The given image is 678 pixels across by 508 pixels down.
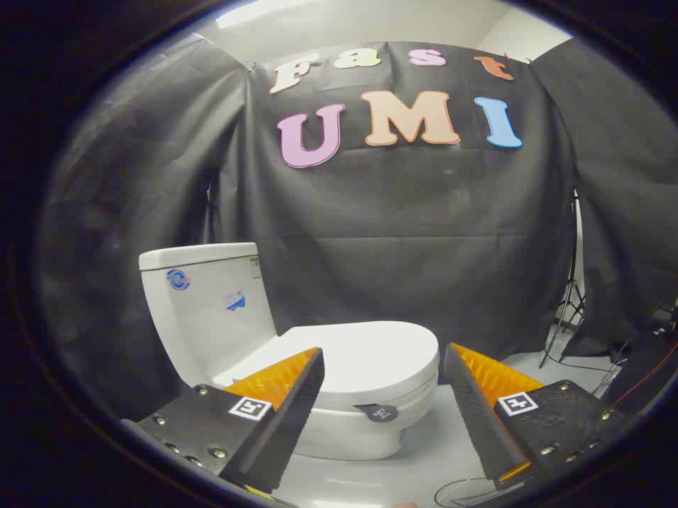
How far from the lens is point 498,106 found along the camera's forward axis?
2.092ft

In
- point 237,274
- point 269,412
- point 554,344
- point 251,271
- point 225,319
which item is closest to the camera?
point 269,412

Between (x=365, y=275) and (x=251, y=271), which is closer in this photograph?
(x=251, y=271)

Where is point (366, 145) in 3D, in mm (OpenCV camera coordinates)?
(90, -498, 831)

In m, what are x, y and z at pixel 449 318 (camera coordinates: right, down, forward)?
(0.417, 0.288, 0.785)

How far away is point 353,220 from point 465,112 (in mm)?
737

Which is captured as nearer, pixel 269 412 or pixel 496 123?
pixel 269 412

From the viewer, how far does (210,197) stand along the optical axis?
0.869 meters

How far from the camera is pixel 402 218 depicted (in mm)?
831

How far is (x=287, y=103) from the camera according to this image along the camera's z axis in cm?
90.9

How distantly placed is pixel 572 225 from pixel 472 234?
0.553 metres

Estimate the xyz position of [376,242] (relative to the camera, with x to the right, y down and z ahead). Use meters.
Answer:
(0.137, -0.051, 0.858)

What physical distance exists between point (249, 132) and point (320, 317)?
1.061 m

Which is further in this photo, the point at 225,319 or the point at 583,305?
the point at 583,305

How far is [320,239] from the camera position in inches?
35.97

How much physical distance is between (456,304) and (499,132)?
2.785ft

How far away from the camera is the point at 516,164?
65.9cm

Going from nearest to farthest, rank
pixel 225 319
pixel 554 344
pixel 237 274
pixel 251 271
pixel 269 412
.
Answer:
1. pixel 269 412
2. pixel 225 319
3. pixel 237 274
4. pixel 251 271
5. pixel 554 344

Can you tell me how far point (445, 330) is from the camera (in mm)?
791

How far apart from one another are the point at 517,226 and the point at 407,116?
26.38 inches

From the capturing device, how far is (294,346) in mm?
505

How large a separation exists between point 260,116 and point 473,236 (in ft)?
3.926

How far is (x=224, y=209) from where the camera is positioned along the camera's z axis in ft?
2.913
